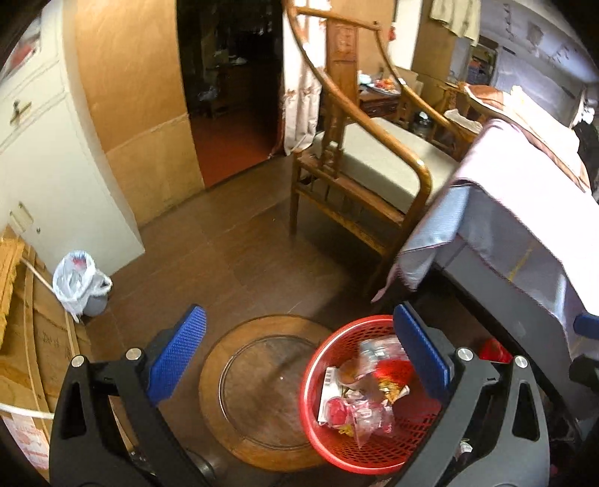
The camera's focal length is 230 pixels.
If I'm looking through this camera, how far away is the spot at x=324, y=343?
23.7 cm.
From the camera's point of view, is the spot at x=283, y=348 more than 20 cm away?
Yes.
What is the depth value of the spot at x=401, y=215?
61.3 cm.
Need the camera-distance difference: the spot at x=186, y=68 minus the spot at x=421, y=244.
224.4 cm.
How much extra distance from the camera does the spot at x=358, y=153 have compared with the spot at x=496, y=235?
51.9 cm.
